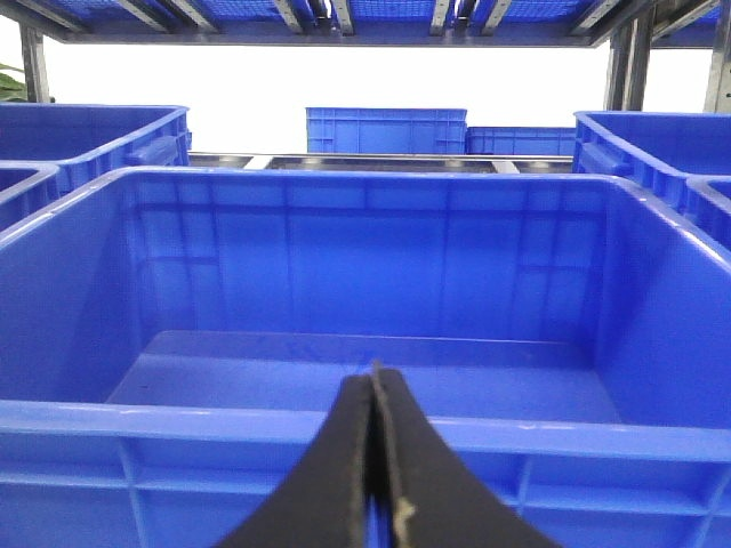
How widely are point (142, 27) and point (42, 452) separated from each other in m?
2.17

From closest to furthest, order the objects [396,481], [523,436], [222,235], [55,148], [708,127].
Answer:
[396,481] < [523,436] < [222,235] < [708,127] < [55,148]

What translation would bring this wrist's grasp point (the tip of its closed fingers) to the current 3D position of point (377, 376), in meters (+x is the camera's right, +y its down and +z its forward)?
(0.000, -0.009, -0.006)

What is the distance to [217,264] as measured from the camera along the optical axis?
0.51m

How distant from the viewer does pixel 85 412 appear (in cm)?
19.5

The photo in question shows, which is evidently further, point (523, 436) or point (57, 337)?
point (57, 337)

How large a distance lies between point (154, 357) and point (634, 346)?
392 mm

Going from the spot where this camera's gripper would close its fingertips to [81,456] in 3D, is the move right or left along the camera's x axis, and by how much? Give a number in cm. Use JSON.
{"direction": "left", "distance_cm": 10.1}

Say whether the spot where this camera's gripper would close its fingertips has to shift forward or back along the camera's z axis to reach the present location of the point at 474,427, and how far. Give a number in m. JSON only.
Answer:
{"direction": "forward", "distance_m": 0.074}

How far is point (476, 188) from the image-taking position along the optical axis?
0.47 meters

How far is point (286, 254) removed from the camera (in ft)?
1.64

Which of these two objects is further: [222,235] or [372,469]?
[222,235]

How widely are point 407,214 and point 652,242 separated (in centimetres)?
18.7

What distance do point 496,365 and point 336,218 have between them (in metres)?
0.19

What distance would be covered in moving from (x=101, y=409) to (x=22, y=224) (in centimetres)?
21.6

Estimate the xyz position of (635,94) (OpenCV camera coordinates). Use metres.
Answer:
(0.889, -0.543, 1.846)

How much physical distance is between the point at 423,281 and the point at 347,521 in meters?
0.44

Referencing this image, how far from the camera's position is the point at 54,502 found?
0.21 metres

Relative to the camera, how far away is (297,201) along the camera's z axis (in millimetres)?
480

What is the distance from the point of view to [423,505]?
0.07m

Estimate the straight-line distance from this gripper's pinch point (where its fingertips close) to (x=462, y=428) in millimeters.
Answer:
84

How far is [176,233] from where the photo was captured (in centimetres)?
49.7

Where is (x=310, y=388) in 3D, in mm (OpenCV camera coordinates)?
(-43, 105, 464)

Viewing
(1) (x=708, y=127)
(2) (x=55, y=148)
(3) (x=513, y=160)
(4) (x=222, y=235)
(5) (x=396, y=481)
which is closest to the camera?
(5) (x=396, y=481)

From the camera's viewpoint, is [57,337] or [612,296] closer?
[57,337]

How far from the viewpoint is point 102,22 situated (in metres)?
2.05

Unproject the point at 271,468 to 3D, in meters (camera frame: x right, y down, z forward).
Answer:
(-0.032, 0.073, 0.199)
